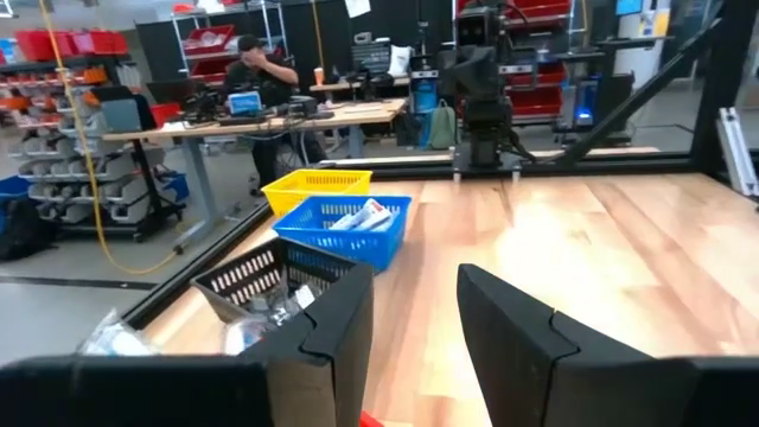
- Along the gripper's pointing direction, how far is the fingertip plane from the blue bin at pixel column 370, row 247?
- 30.6 cm
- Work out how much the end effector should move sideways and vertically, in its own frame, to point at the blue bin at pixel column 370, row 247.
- 2.5 cm left / 12.7 cm down
